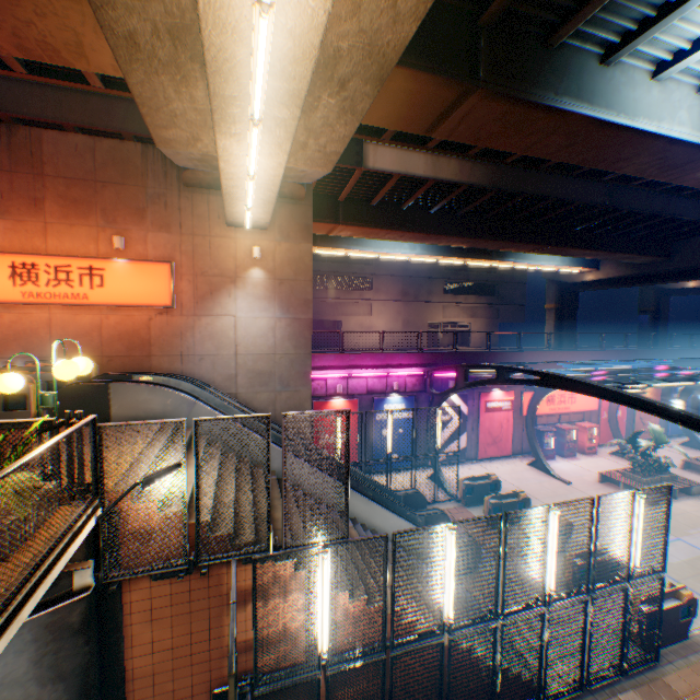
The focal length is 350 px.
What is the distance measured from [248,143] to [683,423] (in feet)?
39.0

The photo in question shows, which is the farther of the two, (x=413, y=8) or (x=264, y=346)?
(x=264, y=346)

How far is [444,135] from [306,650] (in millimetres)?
12198

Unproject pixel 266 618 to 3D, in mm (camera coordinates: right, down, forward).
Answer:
(-1493, 4792, 6246)

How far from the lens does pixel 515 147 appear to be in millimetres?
9992

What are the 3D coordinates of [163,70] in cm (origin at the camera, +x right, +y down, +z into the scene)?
(-317, -476, 596)

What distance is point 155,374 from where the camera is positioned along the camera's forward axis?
1077 centimetres

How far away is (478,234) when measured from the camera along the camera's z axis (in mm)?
20719

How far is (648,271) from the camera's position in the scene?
27078 mm

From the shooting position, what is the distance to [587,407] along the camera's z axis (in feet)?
81.7

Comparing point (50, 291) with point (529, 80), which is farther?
point (50, 291)

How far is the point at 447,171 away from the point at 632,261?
810 inches

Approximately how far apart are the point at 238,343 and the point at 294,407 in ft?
11.3

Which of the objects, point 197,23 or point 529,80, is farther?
point 529,80

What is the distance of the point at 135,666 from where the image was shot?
5.65m

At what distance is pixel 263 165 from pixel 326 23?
423 cm

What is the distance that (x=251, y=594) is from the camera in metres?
6.13

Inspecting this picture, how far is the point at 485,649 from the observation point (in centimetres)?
745

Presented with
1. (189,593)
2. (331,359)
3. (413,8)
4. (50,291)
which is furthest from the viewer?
(331,359)

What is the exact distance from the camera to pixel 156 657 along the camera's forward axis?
574 cm

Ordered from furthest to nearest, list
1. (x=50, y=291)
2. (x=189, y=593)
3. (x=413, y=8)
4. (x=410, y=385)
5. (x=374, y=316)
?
(x=374, y=316) > (x=410, y=385) > (x=50, y=291) > (x=189, y=593) > (x=413, y=8)

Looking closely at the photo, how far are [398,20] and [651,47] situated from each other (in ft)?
25.7

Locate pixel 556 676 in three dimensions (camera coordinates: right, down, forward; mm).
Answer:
(4791, 7586, 8133)
